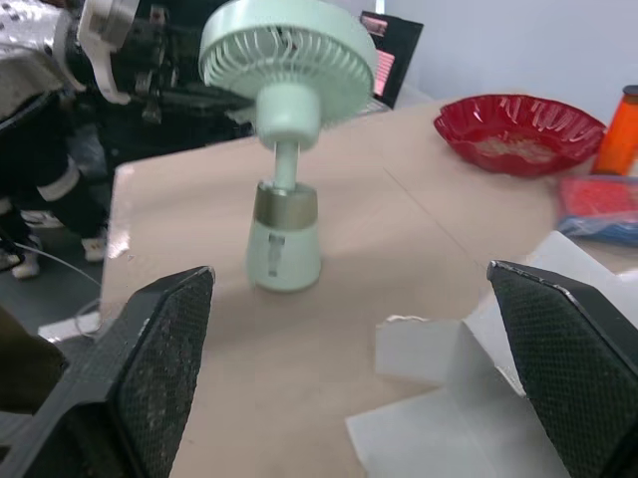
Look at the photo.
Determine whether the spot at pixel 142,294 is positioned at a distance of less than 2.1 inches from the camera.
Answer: no
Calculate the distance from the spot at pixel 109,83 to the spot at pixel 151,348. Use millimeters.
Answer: approximately 291 millimeters
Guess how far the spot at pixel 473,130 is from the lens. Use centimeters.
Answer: approximately 62.5 centimeters
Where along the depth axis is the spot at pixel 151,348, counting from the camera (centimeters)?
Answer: approximately 6.5 centimeters
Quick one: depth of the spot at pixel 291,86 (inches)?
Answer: approximately 12.0 inches
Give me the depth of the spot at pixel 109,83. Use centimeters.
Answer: approximately 28.8 centimeters
